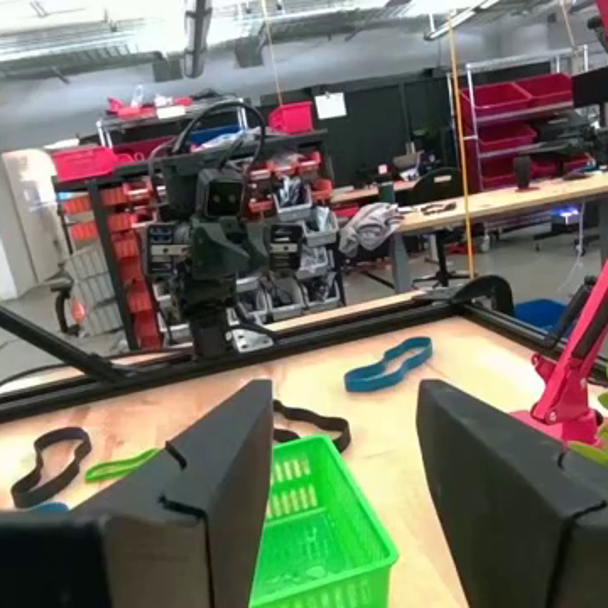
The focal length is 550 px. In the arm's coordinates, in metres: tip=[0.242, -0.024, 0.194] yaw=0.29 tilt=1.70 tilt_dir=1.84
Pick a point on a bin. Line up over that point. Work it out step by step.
Bin: at (321, 524)
Going straight down, the gripper lands: below the image
Offset right in the image: about -0.026 m
Offset up in the image: about 0.251 m
Image right, in the arm's axes = (cos(yaw), sin(yaw)) = (cos(0.29), sin(0.29)) = (0.958, 0.286)
Image up, in the arm's axes = (-sin(yaw), cos(yaw)) = (-0.286, 0.958)
Move = offset right * image right + offset up * image up = -0.026 * (0.958, 0.286) + 0.251 * (-0.286, 0.958) = (-0.097, 0.233) m
Goal = tip + move = (0.242, -0.024) + (-0.097, 0.233) = (0.145, 0.209) m
Length of the move = sqrt((-0.097)^2 + 0.233^2) = 0.252 m
Lined up before the move (within 0.02 m)? 0.252 >= 0.02, so no
